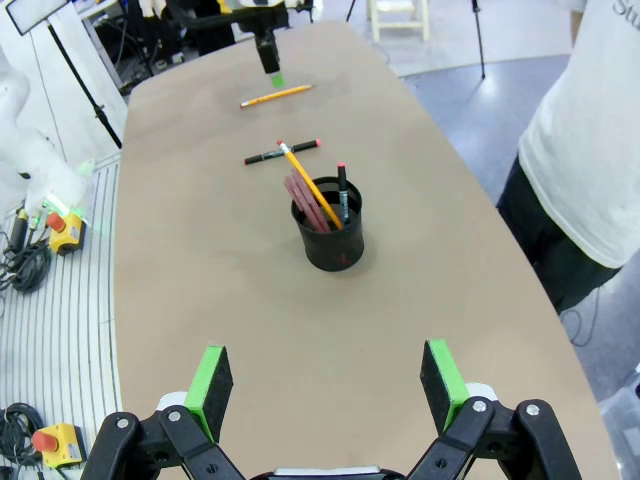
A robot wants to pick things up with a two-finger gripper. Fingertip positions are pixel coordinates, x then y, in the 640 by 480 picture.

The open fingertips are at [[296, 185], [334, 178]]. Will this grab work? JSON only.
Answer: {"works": false, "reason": "too_narrow"}

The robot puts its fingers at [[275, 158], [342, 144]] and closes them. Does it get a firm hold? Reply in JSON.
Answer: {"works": false, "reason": "off_balance"}

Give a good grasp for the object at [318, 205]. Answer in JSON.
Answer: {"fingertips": [[280, 191], [352, 175]]}

